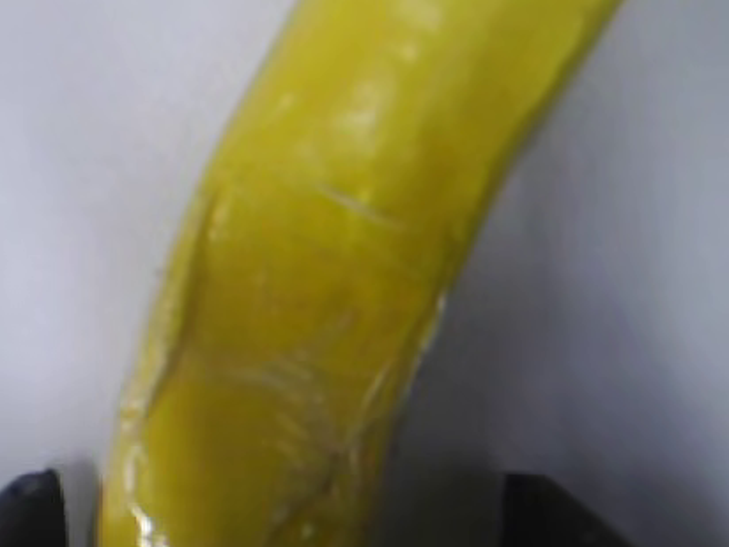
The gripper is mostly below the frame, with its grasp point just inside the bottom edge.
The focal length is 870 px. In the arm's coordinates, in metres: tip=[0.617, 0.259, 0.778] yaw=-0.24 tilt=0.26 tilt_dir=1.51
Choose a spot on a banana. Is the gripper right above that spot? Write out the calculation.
Banana: at (315, 369)
Going straight down, the gripper lands at: (282, 542)
Offset right in the image ≈ 0.004 m
Offset up in the image ≈ 0.028 m
Image right, in the arm's axes = (cos(yaw), sin(yaw)) = (cos(-0.24), sin(-0.24)) = (0.971, -0.238)
Image up, in the arm's axes = (-sin(yaw), cos(yaw)) = (0.238, 0.971)
Move = offset right * image right + offset up * image up = 0.004 * (0.971, -0.238) + 0.028 * (0.238, 0.971) = (0.011, 0.026) m
New position = tip + move = (0.617, 0.259) + (0.011, 0.026) = (0.628, 0.285) m
Distance to move = sqrt(0.011^2 + 0.026^2) = 0.028 m
Lined up (within 0.02 m)? 0.028 >= 0.02, so no
